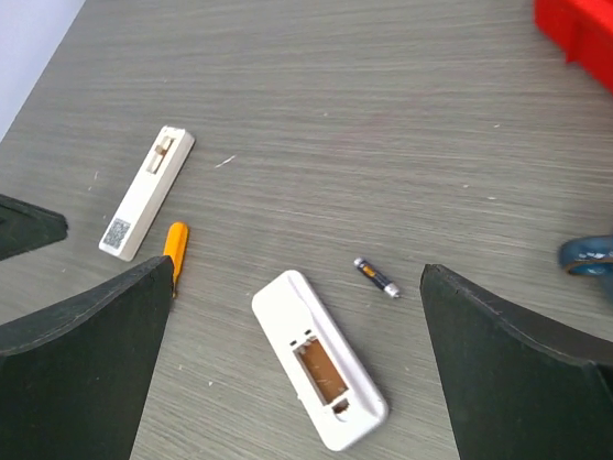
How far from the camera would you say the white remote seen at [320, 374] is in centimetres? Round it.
31
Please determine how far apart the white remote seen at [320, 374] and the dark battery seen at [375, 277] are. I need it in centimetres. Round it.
8
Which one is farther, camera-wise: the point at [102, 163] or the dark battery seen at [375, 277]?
point at [102, 163]
